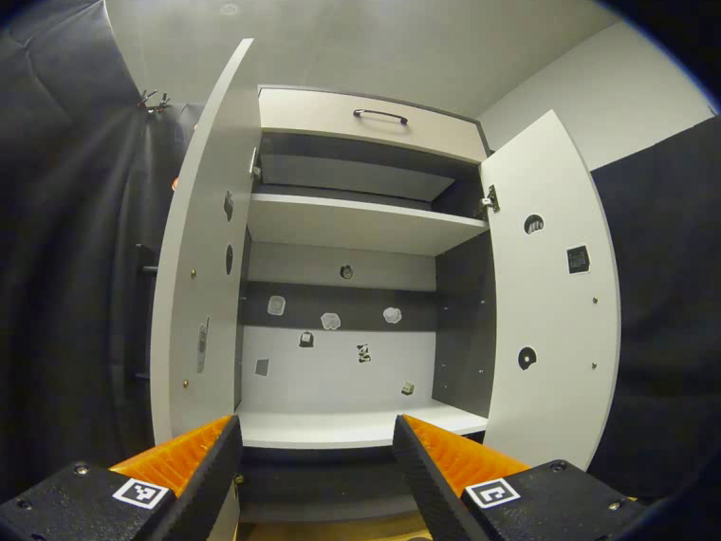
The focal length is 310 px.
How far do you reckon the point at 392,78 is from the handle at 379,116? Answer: About 152.2 centimeters.
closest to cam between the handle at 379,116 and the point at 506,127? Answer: The handle at 379,116.
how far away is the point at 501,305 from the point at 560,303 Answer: About 14.0 centimeters.
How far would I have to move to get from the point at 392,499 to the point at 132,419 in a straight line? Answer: About 65.6 centimeters.
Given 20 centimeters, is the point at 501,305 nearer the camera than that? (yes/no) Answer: No.
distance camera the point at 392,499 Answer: About 44.2 centimeters.
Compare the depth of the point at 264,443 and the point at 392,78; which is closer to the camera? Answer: The point at 264,443.
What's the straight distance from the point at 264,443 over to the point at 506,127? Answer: About 221.4 centimeters.
